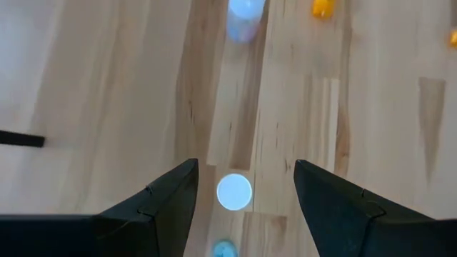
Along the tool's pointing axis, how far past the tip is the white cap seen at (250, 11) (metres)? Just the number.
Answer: 0.132
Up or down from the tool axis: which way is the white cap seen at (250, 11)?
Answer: up
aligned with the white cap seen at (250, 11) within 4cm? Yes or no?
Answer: No.
